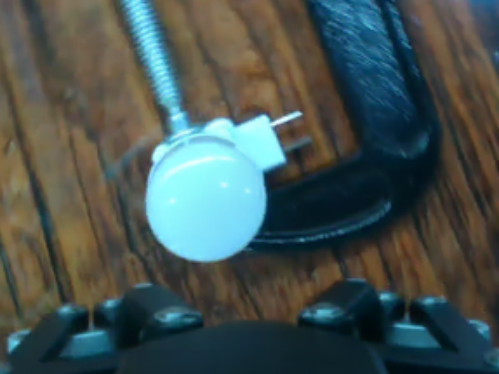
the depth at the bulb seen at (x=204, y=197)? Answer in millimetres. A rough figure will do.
311
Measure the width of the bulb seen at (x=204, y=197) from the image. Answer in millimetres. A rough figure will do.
47
